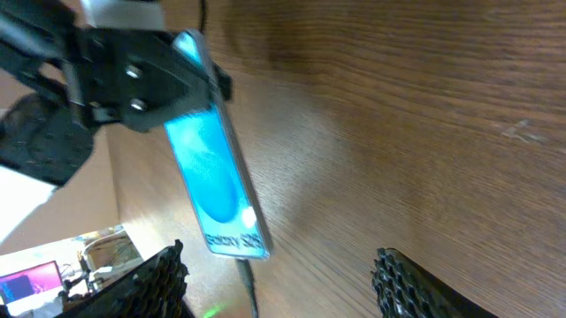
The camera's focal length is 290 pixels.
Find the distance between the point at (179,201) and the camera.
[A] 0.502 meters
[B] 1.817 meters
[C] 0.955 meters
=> [A]
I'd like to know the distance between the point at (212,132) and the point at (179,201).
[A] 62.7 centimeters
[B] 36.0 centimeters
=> [B]
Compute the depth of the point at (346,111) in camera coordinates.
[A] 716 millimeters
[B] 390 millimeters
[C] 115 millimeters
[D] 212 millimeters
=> [D]
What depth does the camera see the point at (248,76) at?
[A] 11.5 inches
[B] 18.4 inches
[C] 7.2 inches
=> [A]
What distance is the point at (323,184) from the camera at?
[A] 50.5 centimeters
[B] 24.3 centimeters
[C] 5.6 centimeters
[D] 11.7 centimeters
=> [B]
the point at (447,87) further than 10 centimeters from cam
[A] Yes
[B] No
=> [A]
